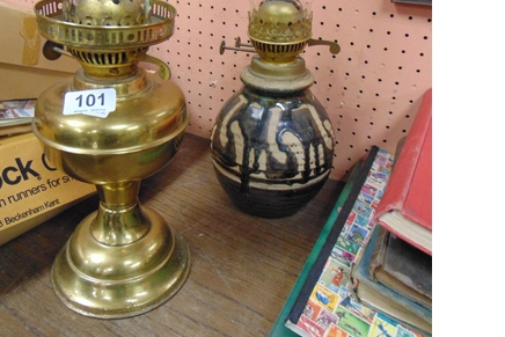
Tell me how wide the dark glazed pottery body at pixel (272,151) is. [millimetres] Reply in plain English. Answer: It's about 142 millimetres across.
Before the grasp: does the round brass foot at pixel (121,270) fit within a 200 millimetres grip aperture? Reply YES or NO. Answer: YES.
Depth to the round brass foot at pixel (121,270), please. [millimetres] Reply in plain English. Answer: 650 millimetres, roughly.
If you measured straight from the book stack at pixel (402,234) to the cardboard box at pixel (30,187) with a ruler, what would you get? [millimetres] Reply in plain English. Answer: Best guess: 428 millimetres.
